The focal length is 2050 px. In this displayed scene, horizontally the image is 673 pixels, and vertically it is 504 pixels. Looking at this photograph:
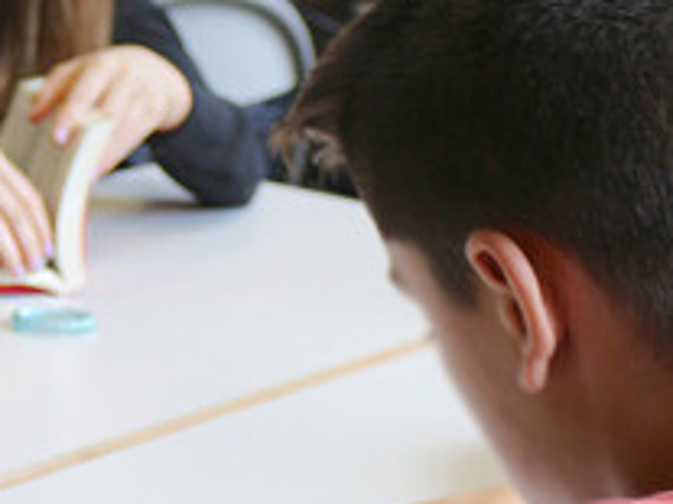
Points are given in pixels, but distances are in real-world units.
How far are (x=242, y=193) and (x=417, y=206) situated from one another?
1.23 meters

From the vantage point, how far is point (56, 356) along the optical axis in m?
1.70

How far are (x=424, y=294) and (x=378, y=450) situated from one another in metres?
0.62

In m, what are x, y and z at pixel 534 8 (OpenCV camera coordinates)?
(0.08, -0.10, 0.90)

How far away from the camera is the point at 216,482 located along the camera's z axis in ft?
4.84

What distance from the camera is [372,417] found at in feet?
5.38

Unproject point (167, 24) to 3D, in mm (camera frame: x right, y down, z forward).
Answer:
(-192, -259, 2336)

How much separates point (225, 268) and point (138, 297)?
0.45ft

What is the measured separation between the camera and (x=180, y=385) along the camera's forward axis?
1.66m

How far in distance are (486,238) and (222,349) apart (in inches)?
34.7

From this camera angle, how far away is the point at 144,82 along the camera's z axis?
6.70 ft

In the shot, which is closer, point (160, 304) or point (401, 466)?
point (401, 466)

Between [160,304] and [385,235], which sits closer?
[385,235]

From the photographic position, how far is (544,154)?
880 millimetres

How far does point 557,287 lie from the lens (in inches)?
35.4

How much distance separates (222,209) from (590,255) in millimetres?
1317

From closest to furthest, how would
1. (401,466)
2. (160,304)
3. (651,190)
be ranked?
(651,190)
(401,466)
(160,304)

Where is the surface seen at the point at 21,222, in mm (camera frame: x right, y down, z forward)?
(-279, -26, 1808)

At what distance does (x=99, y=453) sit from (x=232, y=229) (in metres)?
0.64

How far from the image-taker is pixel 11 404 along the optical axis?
158 centimetres

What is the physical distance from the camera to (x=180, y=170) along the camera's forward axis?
2119 mm

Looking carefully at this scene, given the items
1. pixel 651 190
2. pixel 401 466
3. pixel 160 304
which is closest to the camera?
pixel 651 190
